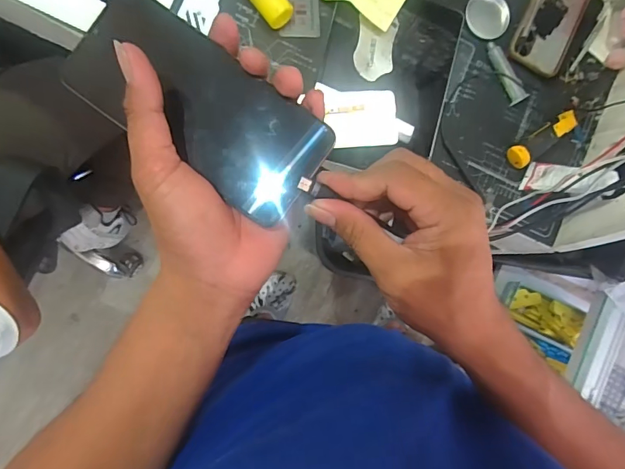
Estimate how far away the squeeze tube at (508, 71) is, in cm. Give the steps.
Opposite edges: (487, 43), (521, 101)
Actual size ≈ 9.5 cm
Size in the image = √((521 − 487)² + (101 − 43)²) = 67 px
Focal length ≈ 430 px
Depth = focal length × actual size / size in the image = 430 × 9.5 / 67 = 61.0 cm
